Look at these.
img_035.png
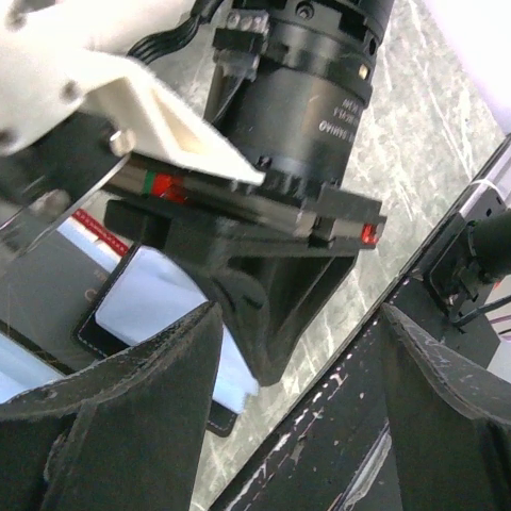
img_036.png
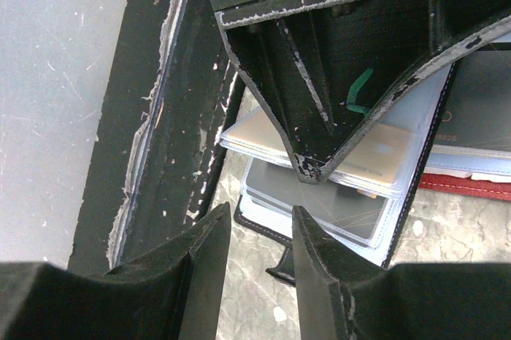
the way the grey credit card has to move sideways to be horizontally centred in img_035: right.
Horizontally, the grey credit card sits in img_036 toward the right.
